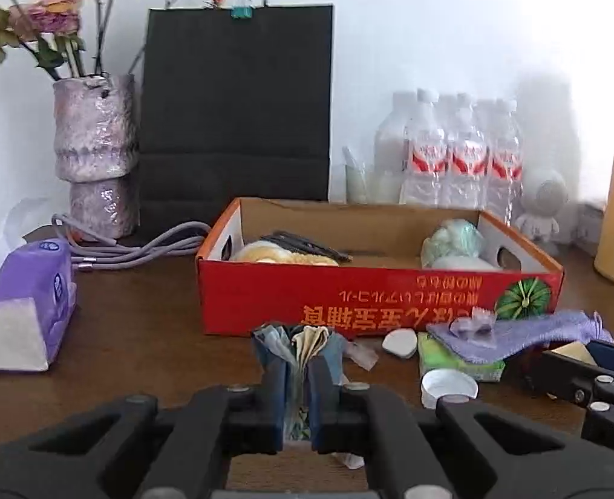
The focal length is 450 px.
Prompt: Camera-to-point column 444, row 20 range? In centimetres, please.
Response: 58.5 cm.

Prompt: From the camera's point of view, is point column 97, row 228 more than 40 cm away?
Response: Yes.

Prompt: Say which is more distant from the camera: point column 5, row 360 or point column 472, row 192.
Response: Point column 472, row 192.

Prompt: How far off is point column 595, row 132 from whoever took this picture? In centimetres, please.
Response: 62.8 cm.

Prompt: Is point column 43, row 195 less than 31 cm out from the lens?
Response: No.

